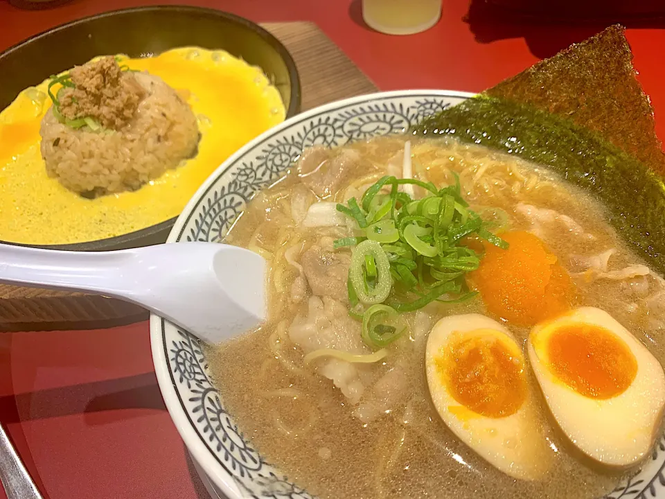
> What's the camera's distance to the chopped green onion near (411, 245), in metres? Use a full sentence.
The camera sees the chopped green onion near (411, 245) at a depth of 0.201 m.
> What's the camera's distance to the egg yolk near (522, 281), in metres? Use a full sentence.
The camera sees the egg yolk near (522, 281) at a depth of 0.199 m.
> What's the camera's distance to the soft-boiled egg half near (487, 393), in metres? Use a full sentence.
The camera sees the soft-boiled egg half near (487, 393) at a depth of 0.178 m.
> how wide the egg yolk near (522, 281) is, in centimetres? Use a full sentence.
A gripper closing on the egg yolk near (522, 281) needs an opening of about 3.2 cm.
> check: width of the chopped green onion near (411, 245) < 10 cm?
yes
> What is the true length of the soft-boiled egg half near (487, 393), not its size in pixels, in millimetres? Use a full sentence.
The overall length of the soft-boiled egg half near (487, 393) works out to 52 mm.
